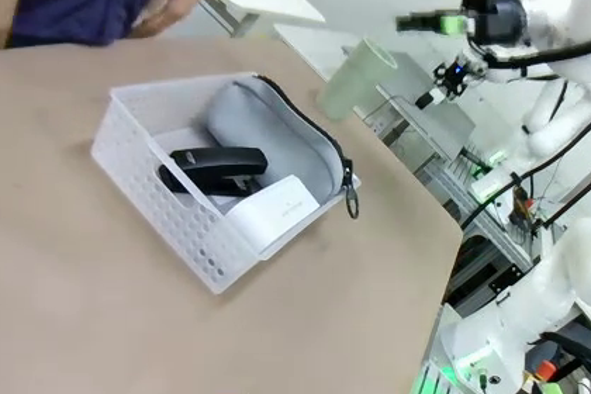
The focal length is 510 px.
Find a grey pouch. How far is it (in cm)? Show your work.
Location: (252, 113)
Edge pixels: (260, 183), (315, 125)
Span in pixels = √((315 - 260)² + (183 - 125)²) = 80 px
True span ≈ 9.8 cm
Distance from the camera = focal length × true span / span in pixels = 510 × 9.8 / 80 = 62.5 cm
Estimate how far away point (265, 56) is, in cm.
95.3
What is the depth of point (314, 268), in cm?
61.2
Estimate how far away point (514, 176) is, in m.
1.854
